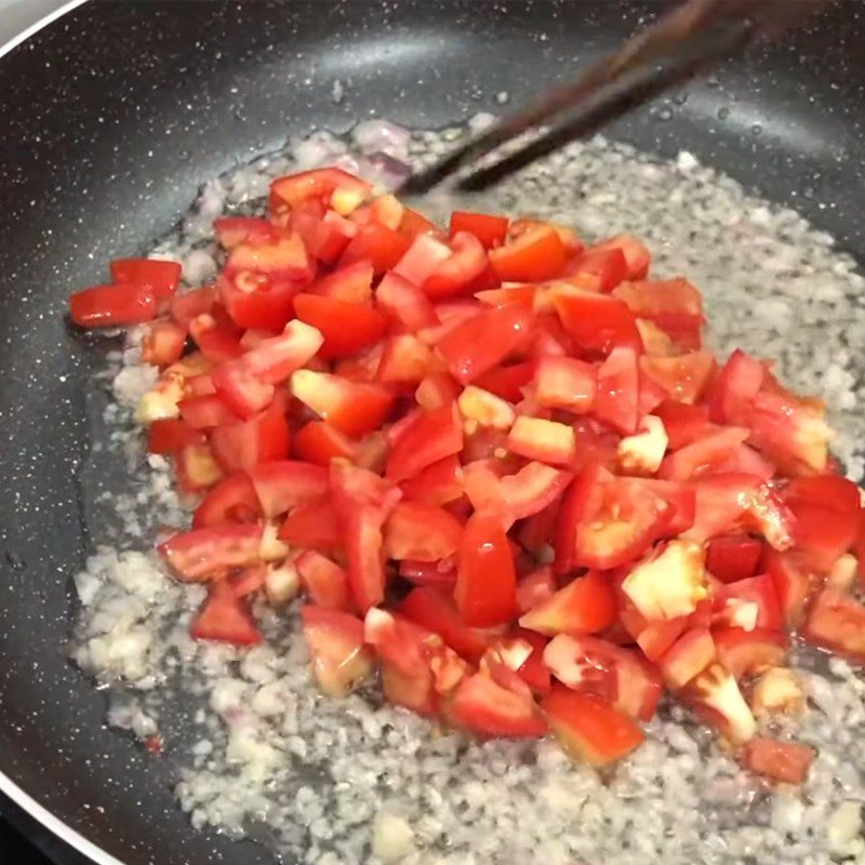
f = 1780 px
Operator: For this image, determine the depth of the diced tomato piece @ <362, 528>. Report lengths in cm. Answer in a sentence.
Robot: The diced tomato piece @ <362, 528> sits about 42.6 cm away.
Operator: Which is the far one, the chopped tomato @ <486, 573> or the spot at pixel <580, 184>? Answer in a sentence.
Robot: I think the spot at pixel <580, 184>.
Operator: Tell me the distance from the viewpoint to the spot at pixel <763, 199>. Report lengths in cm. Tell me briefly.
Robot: Approximately 54.0 cm.
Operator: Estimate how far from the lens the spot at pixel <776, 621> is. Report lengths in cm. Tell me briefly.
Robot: Approximately 43.5 cm.
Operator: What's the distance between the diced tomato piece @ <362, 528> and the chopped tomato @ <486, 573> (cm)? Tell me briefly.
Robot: approx 3.2 cm
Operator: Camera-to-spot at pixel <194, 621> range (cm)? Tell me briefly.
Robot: Roughly 44.0 cm from the viewpoint.
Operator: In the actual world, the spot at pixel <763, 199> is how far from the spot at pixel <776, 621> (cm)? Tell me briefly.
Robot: Estimated: 15.8 cm.
